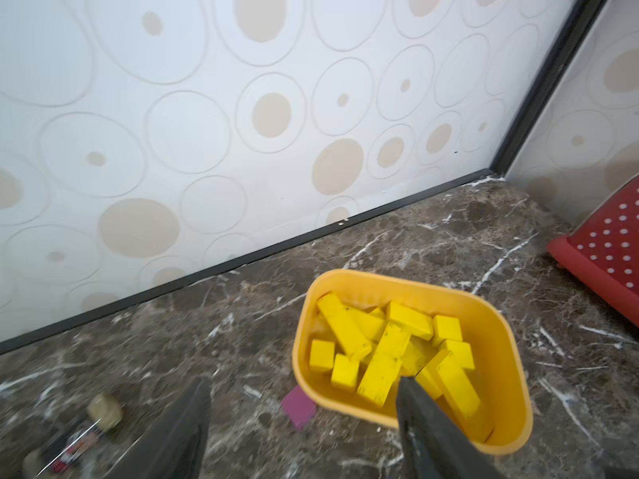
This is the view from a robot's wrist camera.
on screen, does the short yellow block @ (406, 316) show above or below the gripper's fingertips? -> above
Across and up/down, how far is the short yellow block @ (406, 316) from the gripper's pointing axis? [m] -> right by 0.14 meters; down by 0.17 meters
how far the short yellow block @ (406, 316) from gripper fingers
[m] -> 0.31 meters
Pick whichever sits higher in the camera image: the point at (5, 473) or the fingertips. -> the fingertips
